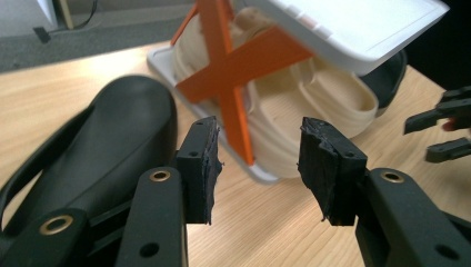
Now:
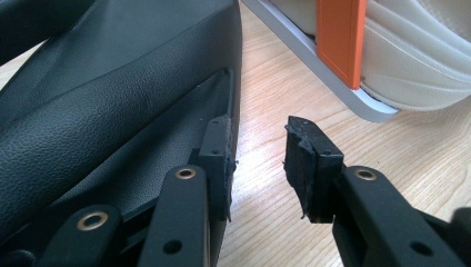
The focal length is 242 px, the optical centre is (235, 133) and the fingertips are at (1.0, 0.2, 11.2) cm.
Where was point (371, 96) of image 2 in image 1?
[261, 169]
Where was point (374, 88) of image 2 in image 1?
[262, 165]
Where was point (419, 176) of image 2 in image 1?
[291, 220]
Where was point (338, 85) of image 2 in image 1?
[241, 162]
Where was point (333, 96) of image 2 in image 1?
[239, 169]
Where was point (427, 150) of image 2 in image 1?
[299, 202]
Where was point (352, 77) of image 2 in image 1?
[247, 158]
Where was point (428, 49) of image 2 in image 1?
[280, 146]
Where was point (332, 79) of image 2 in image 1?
[238, 158]
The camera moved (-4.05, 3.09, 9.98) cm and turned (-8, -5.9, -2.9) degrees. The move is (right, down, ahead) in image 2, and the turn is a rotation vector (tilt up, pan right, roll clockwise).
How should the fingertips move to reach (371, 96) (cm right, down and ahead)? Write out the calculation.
In image 1: (261, 169)
Lens distortion: small
Without the rotation = (261, 169) rotated by (8, 5.9, 2.9) degrees = (285, 137)
Shift in x = 285 − 371 = -86 px
Pixels from centre = 285 − 235 = 50 px
Depth = (focal length × move right − pixels from centre × move ahead) ÷ shift = (242 × (-4.05) − 50 × 9.98) ÷ (-86) = (-980.1 − 499) ÷ (-86) = -1479.1 ÷ (-86) = 17.2 cm
Right of the camera = (x − centre x) × depth ÷ focal length = (371 − 235) × 17.2 ÷ 242 = 9.7 cm
Down from the camera = (y − centre y) × depth ÷ focal length = (96 − 133) × 17.2 ÷ 242 = -2.6 cm
Offset = (right, down, depth) − fingertips = (9.7, -2.6, 17.2) − (1.0, 0.2, 11.2) = (8.7, -2.8, 6.0) cm
If I closed now, would that point be between the fingertips? no
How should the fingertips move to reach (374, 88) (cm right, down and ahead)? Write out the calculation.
In image 1: (262, 165)
Lens distortion: small
Without the rotation = (262, 165) rotated by (8, 5.9, 2.9) degrees = (286, 133)
Shift in x = 286 − 374 = -88 px
Pixels from centre = 286 − 235 = 51 px
Depth = (focal length × move right − pixels from centre × move ahead) ÷ shift = (242 × (-4.05) − 51 × 9.98) ÷ (-88) = (-980.1 − 508.98) ÷ (-88) = -1489.08 ÷ (-88) = 16.9 cm
Right of the camera = (x − centre x) × depth ÷ focal length = (374 − 235) × 16.9 ÷ 242 = 9.7 cm
Down from the camera = (y − centre y) × depth ÷ focal length = (88 − 133) × 16.9 ÷ 242 = -3.1 cm
Offset = (right, down, depth) − fingertips = (9.7, -3.1, 16.9) − (1.0, 0.2, 11.2) = (8.7, -3.3, 5.7) cm
If I closed now, would that point be between the fingertips? no
